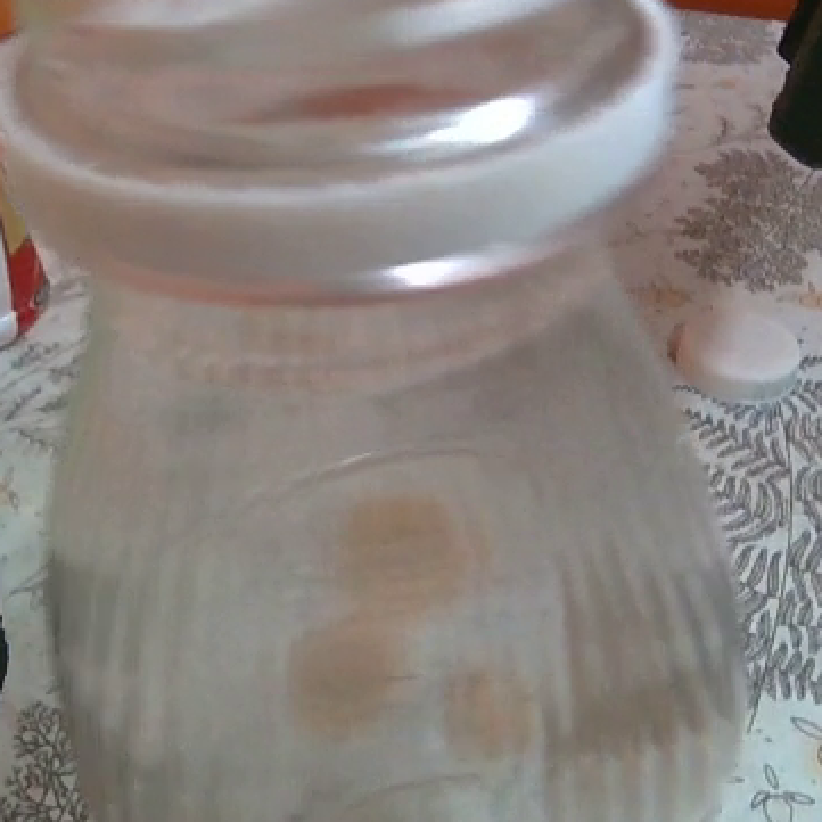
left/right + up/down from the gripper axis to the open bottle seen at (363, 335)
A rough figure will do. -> left: 21 millimetres, then down: 81 millimetres
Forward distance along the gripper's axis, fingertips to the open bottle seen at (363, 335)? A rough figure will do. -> 216 millimetres
